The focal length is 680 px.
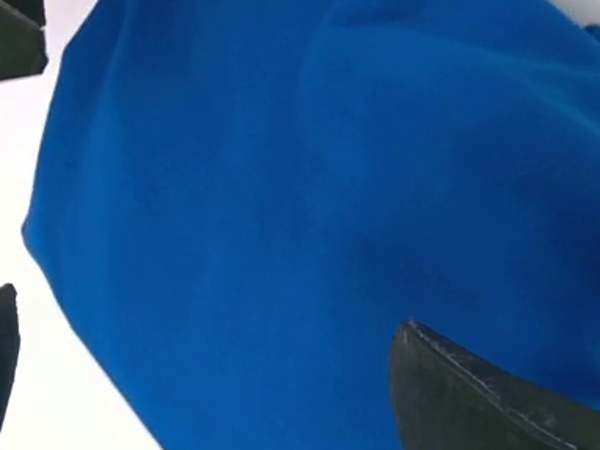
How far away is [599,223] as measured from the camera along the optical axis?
0.626ft

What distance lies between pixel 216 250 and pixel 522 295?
0.112 m

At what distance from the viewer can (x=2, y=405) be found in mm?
133

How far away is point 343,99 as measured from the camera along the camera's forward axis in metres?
0.228

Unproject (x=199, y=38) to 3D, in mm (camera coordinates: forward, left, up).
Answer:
(264, 40, 73)

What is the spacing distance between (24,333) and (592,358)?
1.010 feet

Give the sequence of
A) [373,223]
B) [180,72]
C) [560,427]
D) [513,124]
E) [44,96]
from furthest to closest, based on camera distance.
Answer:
[44,96]
[180,72]
[373,223]
[513,124]
[560,427]

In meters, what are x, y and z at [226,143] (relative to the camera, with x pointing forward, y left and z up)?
(0.259, 0.029, 0.031)

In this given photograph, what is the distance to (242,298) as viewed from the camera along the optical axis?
0.831ft

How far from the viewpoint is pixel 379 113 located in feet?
0.724

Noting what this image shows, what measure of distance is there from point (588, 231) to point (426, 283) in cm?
4.8

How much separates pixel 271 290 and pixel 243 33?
0.315ft

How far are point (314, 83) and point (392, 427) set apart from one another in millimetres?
117

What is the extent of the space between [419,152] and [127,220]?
13.0cm

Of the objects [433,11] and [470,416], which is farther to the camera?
[433,11]

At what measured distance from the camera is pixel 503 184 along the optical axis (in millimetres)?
202

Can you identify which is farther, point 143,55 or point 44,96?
point 44,96

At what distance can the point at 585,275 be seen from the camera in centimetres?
19.6

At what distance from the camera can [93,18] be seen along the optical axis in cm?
28.9

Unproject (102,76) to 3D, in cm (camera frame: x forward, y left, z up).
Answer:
(28.6, 8.6, 6.4)

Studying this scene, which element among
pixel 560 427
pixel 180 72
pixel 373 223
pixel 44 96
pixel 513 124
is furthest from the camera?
pixel 44 96

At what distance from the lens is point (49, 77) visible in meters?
0.376

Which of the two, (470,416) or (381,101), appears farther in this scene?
(381,101)
